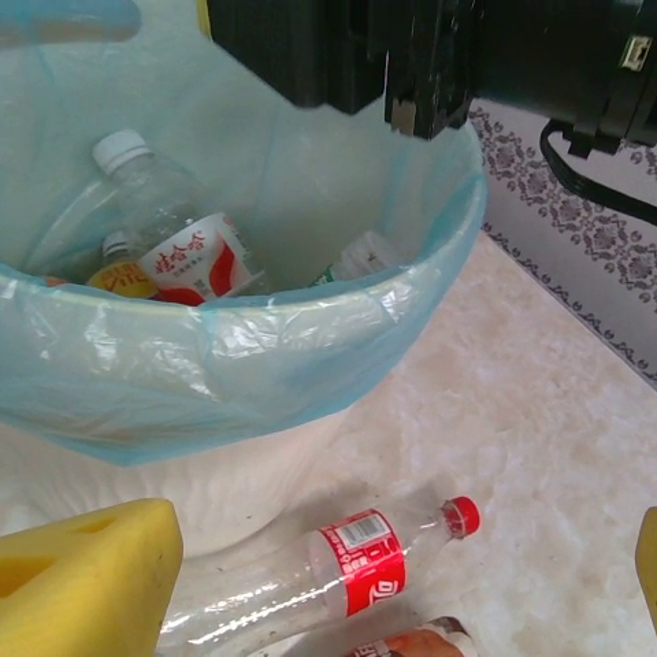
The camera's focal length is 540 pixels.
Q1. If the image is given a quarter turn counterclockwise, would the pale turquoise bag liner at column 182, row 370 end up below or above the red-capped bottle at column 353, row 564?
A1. below

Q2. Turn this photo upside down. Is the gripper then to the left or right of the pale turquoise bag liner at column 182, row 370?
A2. left

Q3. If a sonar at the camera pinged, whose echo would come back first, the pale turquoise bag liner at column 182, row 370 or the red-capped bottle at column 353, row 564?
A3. the pale turquoise bag liner

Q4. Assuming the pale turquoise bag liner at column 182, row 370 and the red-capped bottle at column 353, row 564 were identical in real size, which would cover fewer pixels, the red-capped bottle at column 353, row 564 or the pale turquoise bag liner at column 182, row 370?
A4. the red-capped bottle

